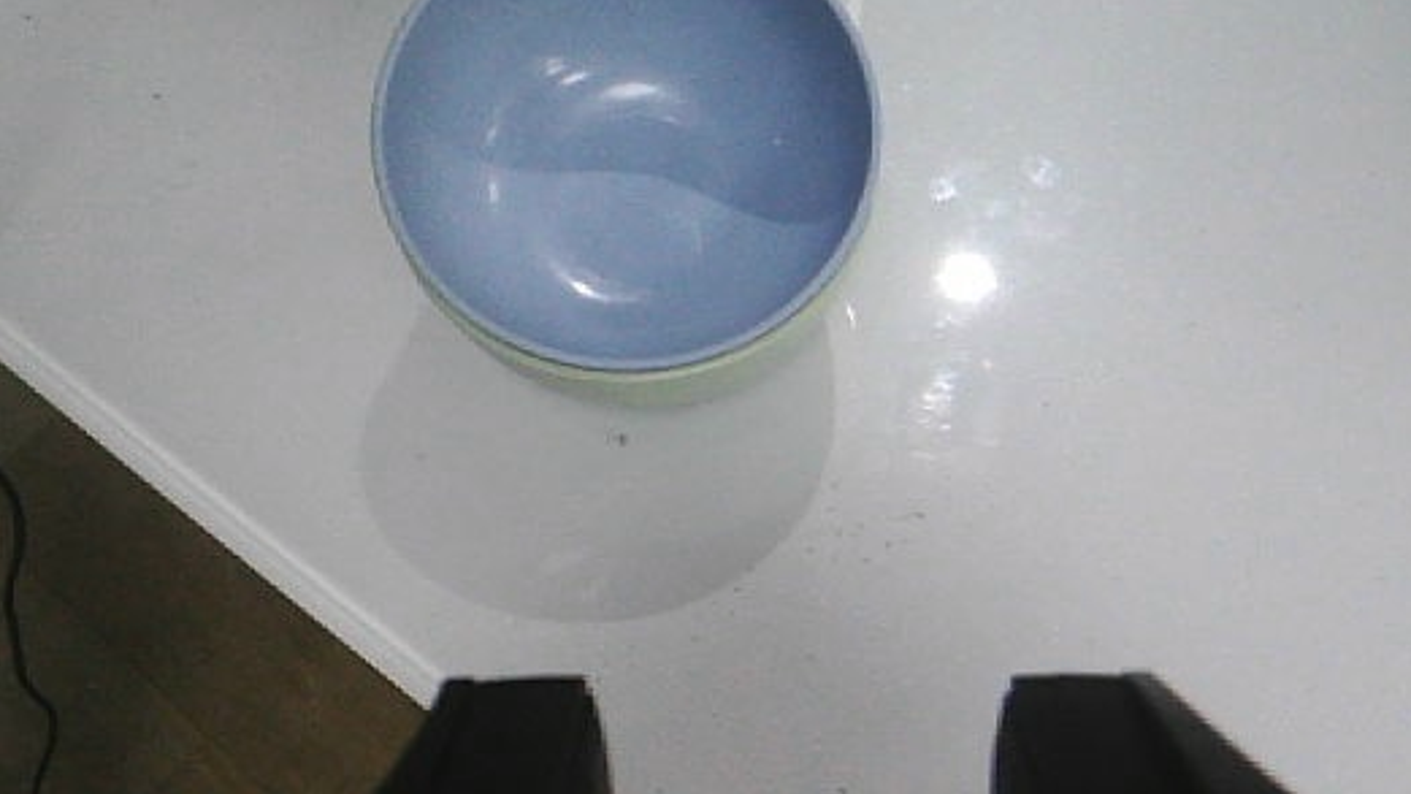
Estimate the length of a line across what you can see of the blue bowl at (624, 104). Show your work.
True size ≈ 13.4 cm
Edge pixels: (375, 136), (873, 136)
Size in pixels = 873 - 375 = 498 px
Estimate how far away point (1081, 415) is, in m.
0.404
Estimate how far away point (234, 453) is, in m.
0.400
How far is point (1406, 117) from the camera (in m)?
0.452
